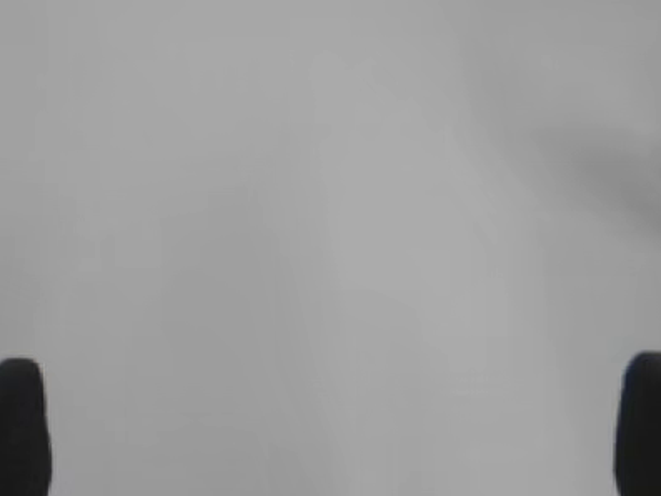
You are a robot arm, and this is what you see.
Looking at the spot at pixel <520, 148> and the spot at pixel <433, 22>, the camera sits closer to the spot at pixel <520, 148>.
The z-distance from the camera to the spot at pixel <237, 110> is 22in.
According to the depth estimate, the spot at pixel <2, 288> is 19in from the camera.
